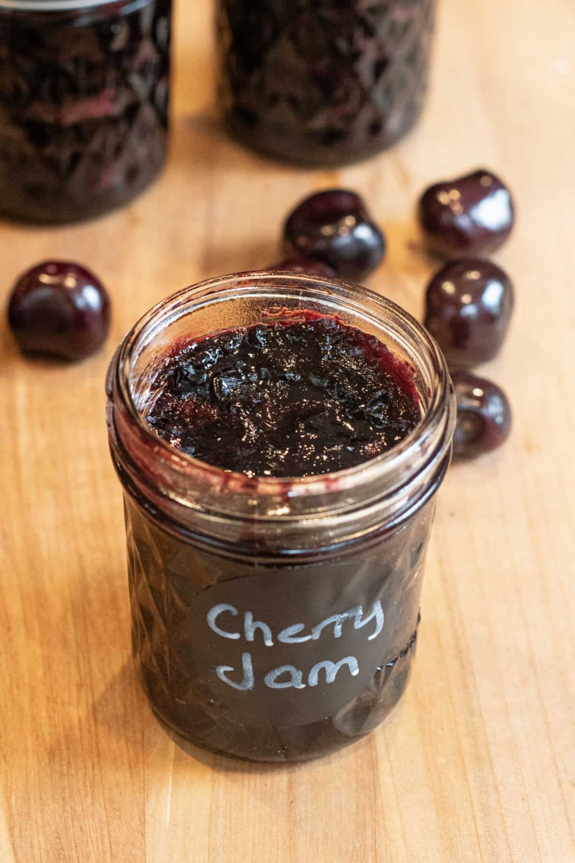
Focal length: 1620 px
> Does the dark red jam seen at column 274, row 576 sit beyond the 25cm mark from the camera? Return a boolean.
True
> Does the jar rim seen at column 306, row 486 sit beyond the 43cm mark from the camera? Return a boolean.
False
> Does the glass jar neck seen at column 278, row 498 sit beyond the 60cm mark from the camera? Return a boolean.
False
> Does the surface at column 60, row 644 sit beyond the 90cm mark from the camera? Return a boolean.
False
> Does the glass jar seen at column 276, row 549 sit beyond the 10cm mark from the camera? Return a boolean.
True
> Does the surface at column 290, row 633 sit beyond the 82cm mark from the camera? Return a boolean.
False
